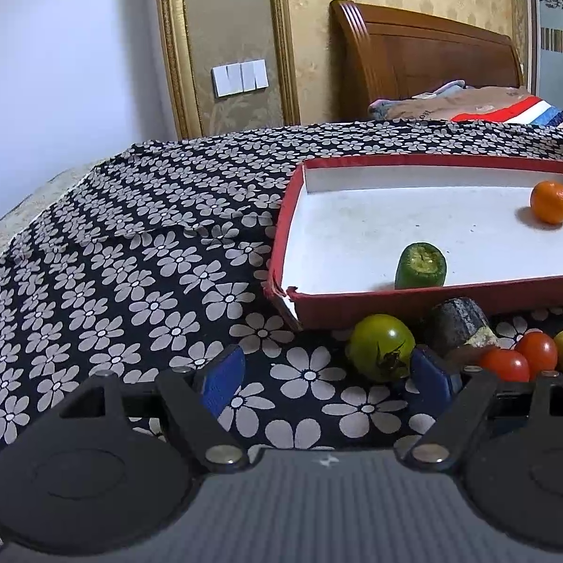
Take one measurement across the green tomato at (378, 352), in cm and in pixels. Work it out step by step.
Actual size ≈ 3.4 cm
Edges: (373, 382), (386, 314)
Size in pixels = √((386 − 373)² + (382 − 314)²) = 69 px
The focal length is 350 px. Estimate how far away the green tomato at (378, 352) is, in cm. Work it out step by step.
Depth = focal length × actual size / size in pixels = 350 × 3.4 / 69 = 17.2 cm
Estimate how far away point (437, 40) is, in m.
1.362
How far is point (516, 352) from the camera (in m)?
0.150
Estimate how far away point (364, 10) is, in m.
1.071
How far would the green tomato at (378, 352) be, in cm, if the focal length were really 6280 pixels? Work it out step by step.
Depth = focal length × actual size / size in pixels = 6280 × 3.4 / 69 = 309.4 cm
